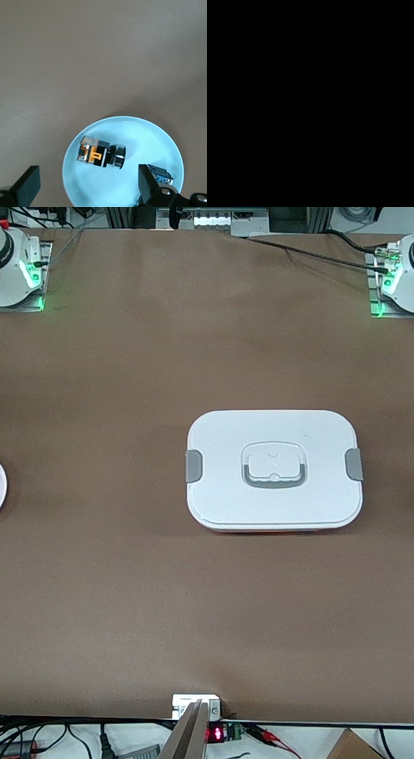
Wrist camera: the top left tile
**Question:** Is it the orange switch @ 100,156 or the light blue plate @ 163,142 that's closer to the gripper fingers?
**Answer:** Closer one's the orange switch.

